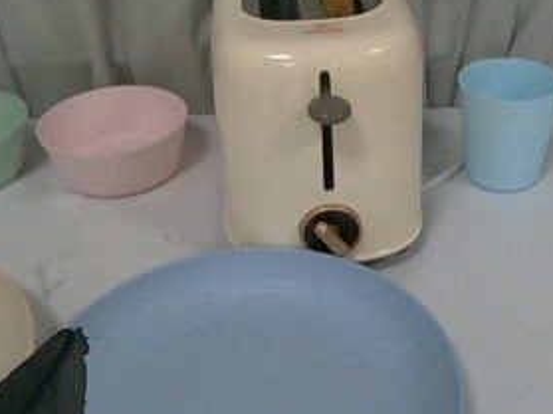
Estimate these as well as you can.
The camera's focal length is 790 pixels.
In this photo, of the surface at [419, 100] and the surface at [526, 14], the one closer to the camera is the surface at [419, 100].
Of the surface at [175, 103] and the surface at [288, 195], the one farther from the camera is the surface at [175, 103].
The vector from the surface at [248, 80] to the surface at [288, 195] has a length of 0.076 m.
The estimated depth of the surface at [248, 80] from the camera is 0.456 m.
